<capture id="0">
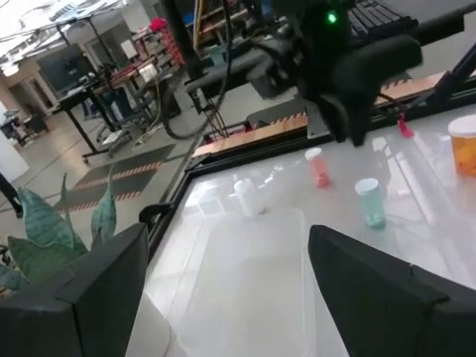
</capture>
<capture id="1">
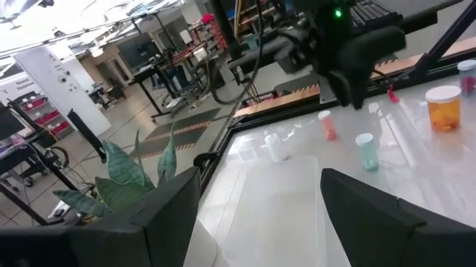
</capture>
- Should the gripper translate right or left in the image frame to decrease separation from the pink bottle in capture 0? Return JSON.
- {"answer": "right"}
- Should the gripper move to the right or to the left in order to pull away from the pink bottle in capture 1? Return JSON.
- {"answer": "left"}
